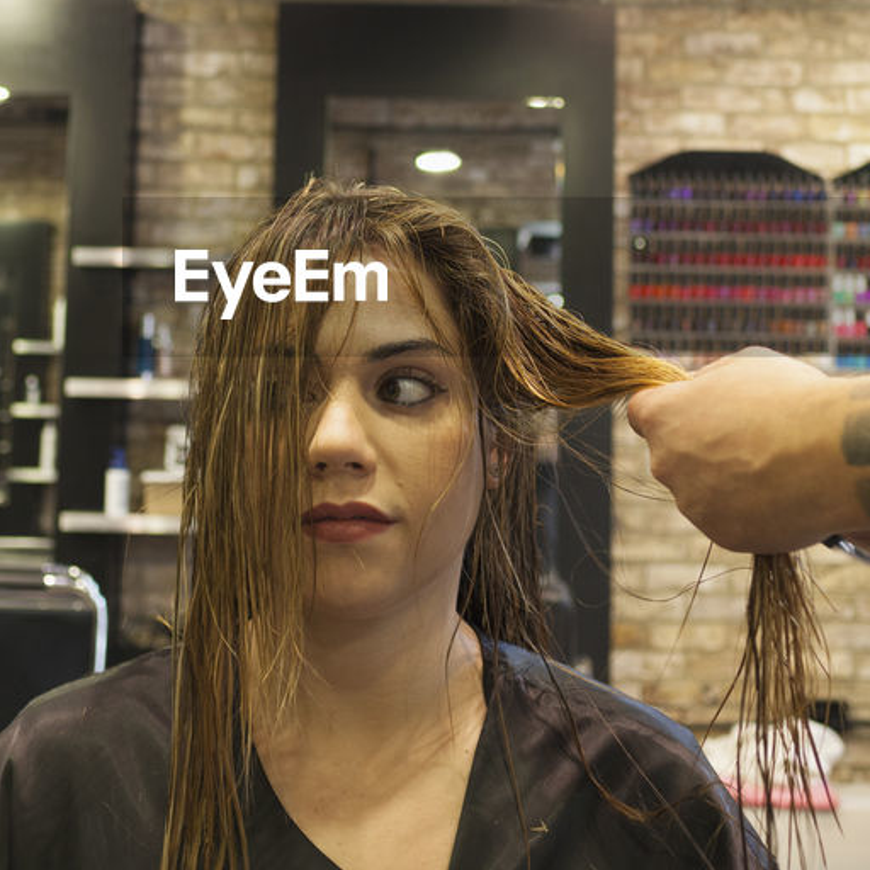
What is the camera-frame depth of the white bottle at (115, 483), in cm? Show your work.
Opposite edges: (118, 448), (116, 518)
Actual span across the view ≈ 22.9 cm
Span in the image = √((118 - 116)² + (518 - 448)²) = 70 px
Focal length ≈ 1340 px
Depth = focal length × actual span / span in the image = 1340 × 22.9 / 70 = 438.4 cm
